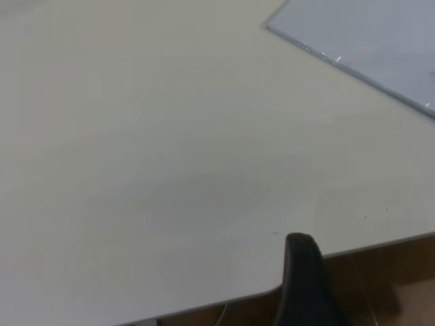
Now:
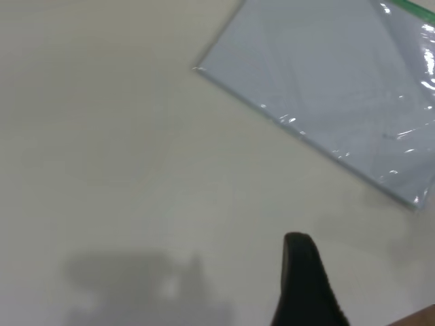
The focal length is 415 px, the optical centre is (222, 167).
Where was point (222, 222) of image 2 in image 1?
[278, 132]
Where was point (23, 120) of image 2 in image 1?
[132, 55]
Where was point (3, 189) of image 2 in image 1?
[112, 98]
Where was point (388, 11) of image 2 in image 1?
out of view
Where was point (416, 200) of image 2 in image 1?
out of view
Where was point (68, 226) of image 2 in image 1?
[155, 126]
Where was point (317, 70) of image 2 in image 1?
[370, 23]
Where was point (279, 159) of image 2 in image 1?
[331, 88]
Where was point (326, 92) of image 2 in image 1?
[377, 39]
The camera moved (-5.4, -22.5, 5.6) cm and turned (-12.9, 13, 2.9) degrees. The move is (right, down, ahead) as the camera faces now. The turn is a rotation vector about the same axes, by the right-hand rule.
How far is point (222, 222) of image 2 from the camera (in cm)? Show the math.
Same point in image 1: (278, 132)
Lens distortion: small
Without the rotation = (278, 132) rotated by (12.9, -13, -2.9) degrees = (179, 34)
Parallax in y = 34 - 222 = -188 px
Pixels from centre = 34 - 167 = -133 px
Depth = (focal length * move down - pixels from centre * move ahead) / parallax = (415 * (-22.5) - (-133) * 5.6) / (-188) = (-9337.5 - (-744.8)) / (-188) = -8592.7 / (-188) = 45.7 cm
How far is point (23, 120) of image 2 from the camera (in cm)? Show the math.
Same point in image 1: (132, 55)
Lens distortion: small
Without the rotation = (132, 55) rotated by (12.9, -13, -2.9) degrees = (2, -61)
Parallax in y = -61 - 120 = -181 px
Pixels from centre = -61 - 167 = -228 px
Depth = (focal length * move down - pixels from centre * move ahead) / parallax = (415 * (-22.5) - (-228) * 5.6) / (-181) = (-9337.5 - (-1276.8)) / (-181) = -8060.7 / (-181) = 44.5 cm
